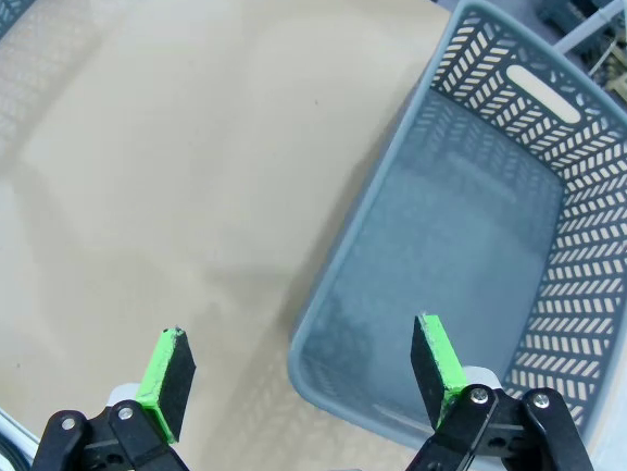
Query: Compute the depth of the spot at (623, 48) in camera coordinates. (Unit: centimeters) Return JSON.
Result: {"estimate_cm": 146.0}
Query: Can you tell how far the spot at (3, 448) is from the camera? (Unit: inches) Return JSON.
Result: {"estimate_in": 9.5}
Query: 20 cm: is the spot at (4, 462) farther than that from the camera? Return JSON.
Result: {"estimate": true}
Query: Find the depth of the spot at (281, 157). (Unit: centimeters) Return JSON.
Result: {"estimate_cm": 33.3}
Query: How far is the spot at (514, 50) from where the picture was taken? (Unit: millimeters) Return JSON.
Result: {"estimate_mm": 272}
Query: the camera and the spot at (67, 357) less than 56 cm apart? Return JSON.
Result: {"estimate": true}
